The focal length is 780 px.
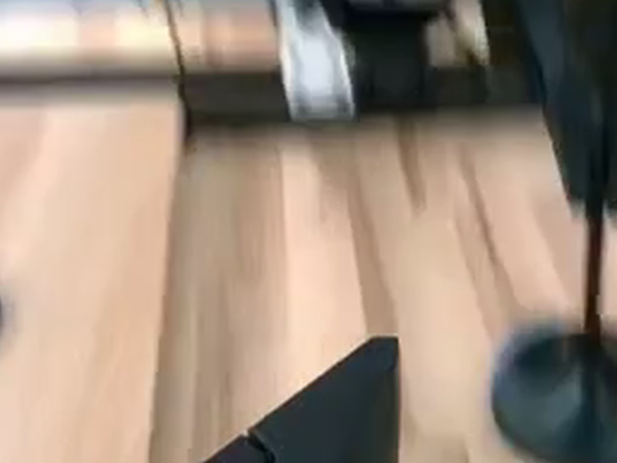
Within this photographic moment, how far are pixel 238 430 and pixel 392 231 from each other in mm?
176

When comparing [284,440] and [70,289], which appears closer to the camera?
[284,440]

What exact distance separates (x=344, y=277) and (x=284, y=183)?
0.322 feet

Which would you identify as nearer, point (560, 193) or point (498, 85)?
point (560, 193)

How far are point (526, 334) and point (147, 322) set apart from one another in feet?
0.686

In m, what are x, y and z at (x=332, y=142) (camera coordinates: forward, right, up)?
(0.604, 0.021, 0.068)

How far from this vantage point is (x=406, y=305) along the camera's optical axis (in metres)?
0.489

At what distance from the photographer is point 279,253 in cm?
52.5

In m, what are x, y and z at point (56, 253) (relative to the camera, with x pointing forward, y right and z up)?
(0.472, -0.140, -0.013)

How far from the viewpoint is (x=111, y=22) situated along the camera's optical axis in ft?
2.302

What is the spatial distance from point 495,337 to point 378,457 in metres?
0.401

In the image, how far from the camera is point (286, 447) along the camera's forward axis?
73 millimetres

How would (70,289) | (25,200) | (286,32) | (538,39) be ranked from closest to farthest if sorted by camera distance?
1. (538,39)
2. (70,289)
3. (25,200)
4. (286,32)

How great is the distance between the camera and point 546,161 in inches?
22.97

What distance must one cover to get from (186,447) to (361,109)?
0.306 m

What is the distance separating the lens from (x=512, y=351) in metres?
0.428

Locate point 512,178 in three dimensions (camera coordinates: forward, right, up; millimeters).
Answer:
(571, 154, 40)

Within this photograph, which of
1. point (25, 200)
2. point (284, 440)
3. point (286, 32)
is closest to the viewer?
point (284, 440)

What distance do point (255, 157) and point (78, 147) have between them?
123 mm

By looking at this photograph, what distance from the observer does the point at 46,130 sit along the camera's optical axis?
551 millimetres

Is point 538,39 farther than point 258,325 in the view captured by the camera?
No

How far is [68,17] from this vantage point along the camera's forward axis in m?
0.709

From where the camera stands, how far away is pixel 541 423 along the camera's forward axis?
407mm
